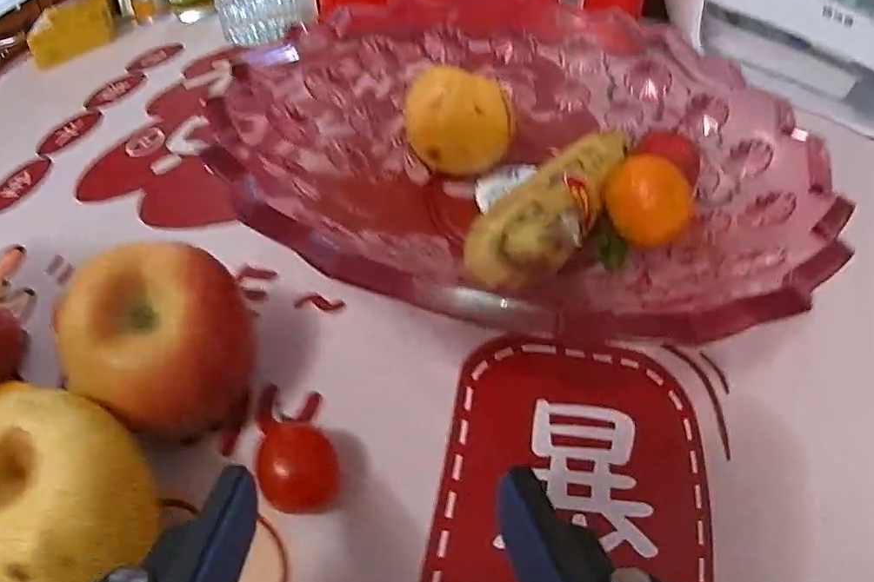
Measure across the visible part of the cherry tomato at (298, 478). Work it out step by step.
Real size ≈ 2.7 cm
Opposite edges: (295, 422), (300, 512)
Apparent size = √((300 − 295)² + (512 − 422)²) = 90 px
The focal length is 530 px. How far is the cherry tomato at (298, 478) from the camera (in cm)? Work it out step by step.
Depth = focal length × real size / apparent size = 530 × 2.7 / 90 = 15.9 cm
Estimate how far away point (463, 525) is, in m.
0.158
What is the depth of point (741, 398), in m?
0.175
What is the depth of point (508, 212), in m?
0.158
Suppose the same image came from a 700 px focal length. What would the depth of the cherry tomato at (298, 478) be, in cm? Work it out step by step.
Depth = focal length × real size / apparent size = 700 × 2.7 / 90 = 21.0 cm
